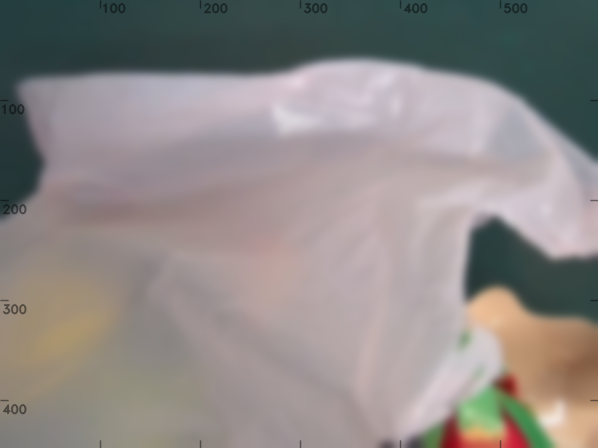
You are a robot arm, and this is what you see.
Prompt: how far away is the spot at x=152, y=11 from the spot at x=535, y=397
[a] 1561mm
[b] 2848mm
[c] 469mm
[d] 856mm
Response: [c]

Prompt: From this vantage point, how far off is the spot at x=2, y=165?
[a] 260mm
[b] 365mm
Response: [b]

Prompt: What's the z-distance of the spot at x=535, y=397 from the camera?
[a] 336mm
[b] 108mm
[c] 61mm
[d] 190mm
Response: [a]

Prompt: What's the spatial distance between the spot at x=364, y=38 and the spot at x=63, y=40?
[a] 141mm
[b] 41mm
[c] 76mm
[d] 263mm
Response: [d]

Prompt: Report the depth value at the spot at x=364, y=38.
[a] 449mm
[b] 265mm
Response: [a]

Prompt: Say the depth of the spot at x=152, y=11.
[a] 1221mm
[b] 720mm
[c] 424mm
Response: [c]

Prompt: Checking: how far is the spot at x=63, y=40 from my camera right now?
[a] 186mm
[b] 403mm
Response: [b]

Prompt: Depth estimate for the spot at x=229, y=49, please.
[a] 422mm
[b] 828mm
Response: [a]

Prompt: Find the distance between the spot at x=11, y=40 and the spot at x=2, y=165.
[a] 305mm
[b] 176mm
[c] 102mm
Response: [c]

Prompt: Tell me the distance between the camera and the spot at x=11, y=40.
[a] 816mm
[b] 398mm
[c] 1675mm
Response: [b]

